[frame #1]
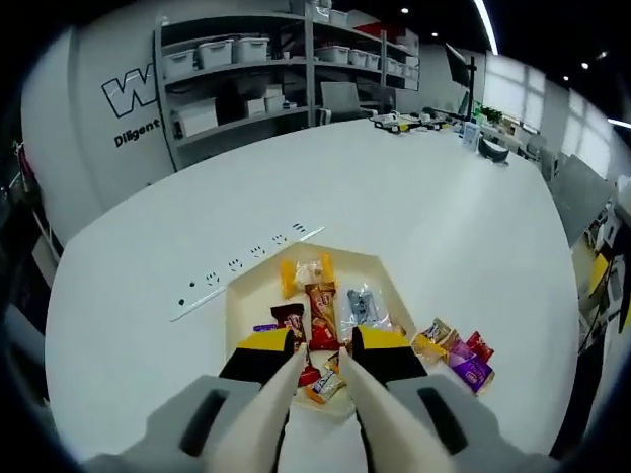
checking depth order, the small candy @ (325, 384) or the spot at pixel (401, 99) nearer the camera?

The closer one is the small candy @ (325, 384).

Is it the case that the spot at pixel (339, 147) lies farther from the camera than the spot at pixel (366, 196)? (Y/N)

Y

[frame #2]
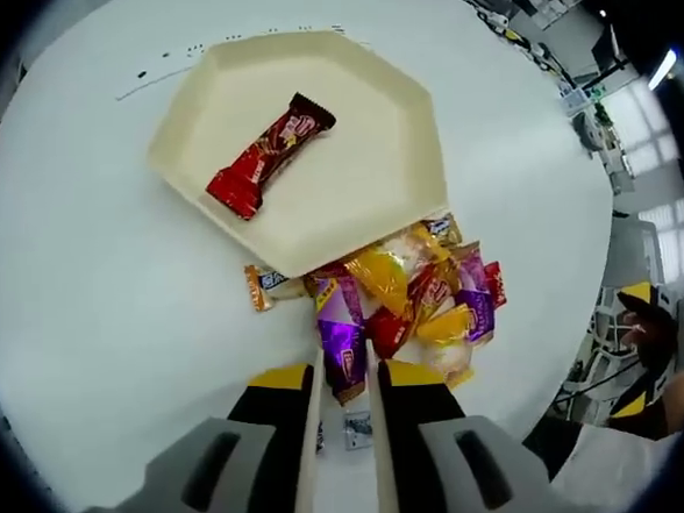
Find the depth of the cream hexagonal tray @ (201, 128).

Its depth is about 5.4 inches.

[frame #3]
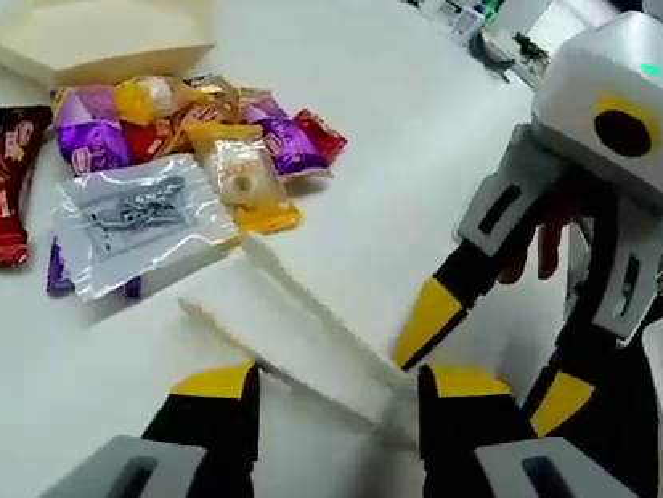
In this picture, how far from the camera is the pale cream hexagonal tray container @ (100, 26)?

Roughly 7.6 inches.

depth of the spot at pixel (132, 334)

That's 4.5 inches.

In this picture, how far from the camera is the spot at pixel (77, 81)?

5.3 inches or so.

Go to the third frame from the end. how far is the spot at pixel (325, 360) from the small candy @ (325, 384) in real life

Around 1.2 inches.

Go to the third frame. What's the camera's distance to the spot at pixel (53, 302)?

About 4.0 inches from the camera.

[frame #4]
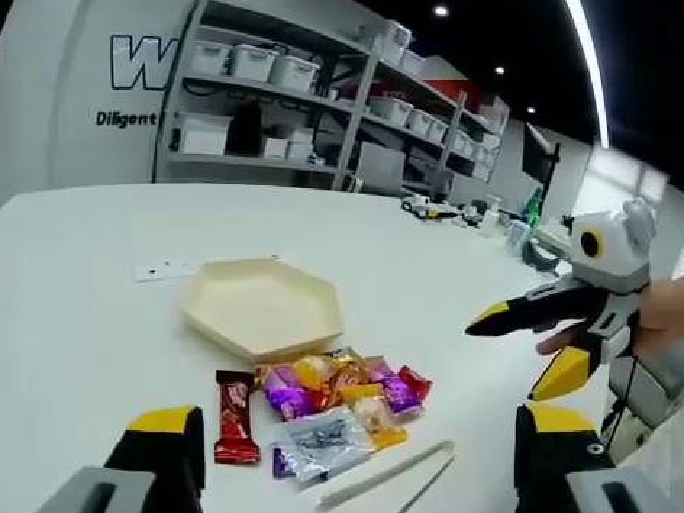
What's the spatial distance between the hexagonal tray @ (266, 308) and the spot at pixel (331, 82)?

Approximately 113.1 inches.

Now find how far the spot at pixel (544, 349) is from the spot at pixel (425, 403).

Best guess: 5.6 inches.

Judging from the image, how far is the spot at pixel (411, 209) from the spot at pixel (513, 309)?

Close to 44.1 inches.

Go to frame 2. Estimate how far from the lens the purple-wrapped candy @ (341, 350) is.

Somewhere near 5.0 inches.

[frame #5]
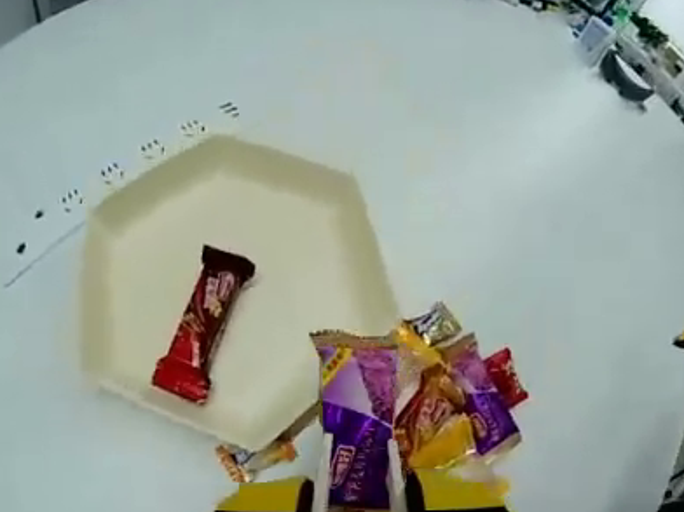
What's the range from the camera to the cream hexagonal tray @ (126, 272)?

I'd say 8.9 inches.

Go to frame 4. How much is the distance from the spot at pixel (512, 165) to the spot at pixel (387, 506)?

Just about 200.9 inches.

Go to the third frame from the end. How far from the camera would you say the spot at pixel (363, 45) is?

About 16.8 inches from the camera.

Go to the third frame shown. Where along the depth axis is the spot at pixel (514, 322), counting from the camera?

8.9 inches from the camera.

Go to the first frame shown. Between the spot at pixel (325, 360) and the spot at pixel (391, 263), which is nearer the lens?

The spot at pixel (325, 360), I think.

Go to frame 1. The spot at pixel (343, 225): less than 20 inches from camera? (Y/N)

Y

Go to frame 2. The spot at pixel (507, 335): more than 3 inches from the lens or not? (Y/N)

Y

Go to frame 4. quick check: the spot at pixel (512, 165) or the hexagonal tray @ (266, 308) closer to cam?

The hexagonal tray @ (266, 308), it seems.

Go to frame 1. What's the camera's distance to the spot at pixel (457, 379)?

I'd say 6.3 inches.

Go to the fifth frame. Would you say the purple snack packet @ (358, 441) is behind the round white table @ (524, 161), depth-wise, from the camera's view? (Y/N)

N

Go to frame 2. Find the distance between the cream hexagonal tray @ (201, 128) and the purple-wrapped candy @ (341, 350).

Somewhere around 6.9 inches.

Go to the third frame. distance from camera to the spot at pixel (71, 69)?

4.9 inches from the camera.

